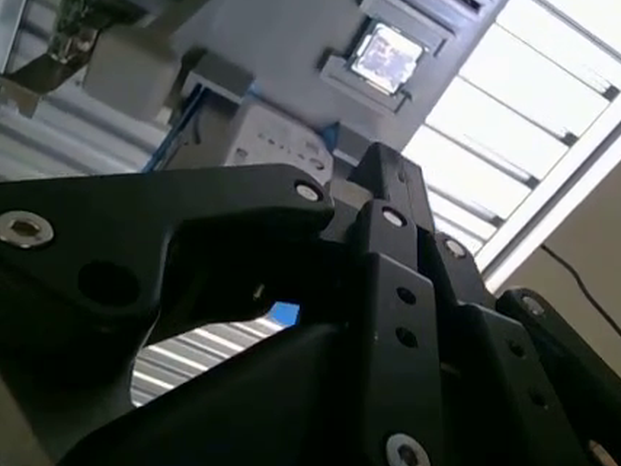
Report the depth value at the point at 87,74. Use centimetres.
22.2
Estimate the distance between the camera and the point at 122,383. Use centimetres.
7.7
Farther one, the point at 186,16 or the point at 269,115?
point at 269,115
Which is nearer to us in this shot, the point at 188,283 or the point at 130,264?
point at 130,264
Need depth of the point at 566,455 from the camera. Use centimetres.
7.2
